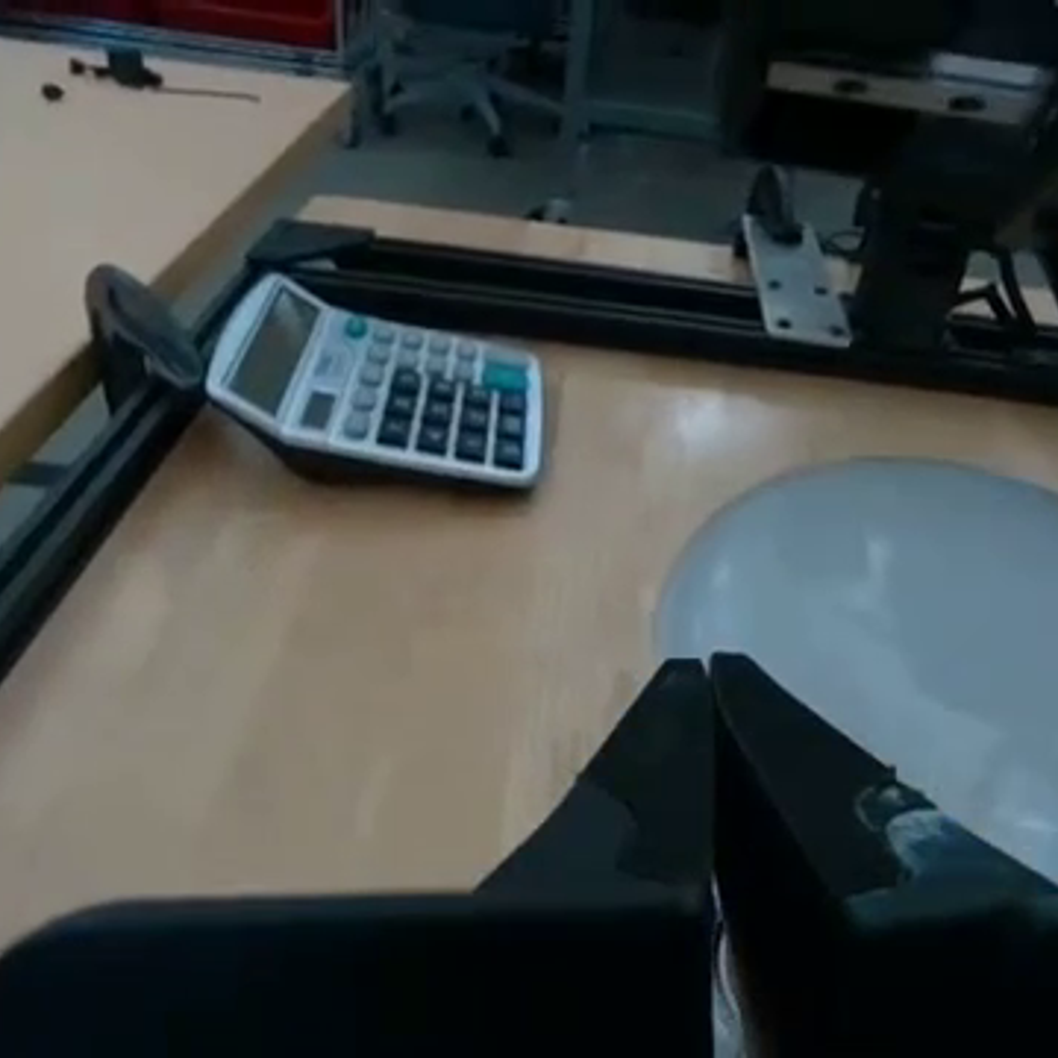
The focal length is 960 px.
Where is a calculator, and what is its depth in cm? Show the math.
Location: (362, 395)
Endpoints: (216, 350), (542, 451)
Apparent size = √((542 - 216)² + (451 - 350)²) = 341 px
Physical size ≈ 14.4 cm
Distance from the camera = focal length × physical size / apparent size = 960 × 14.4 / 341 = 40.5 cm
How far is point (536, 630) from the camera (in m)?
0.36
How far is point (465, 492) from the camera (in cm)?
42.0
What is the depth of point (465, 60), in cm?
343.4
